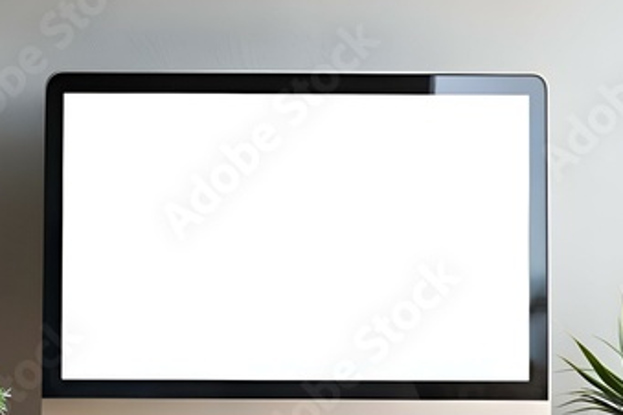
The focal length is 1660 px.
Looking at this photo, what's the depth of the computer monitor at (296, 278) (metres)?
Approximately 1.83 m
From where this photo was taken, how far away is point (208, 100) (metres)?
Approximately 1.83 m
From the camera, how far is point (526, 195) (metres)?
Approximately 1.84 m
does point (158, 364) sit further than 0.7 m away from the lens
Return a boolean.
True
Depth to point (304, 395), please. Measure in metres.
Approximately 1.83 m
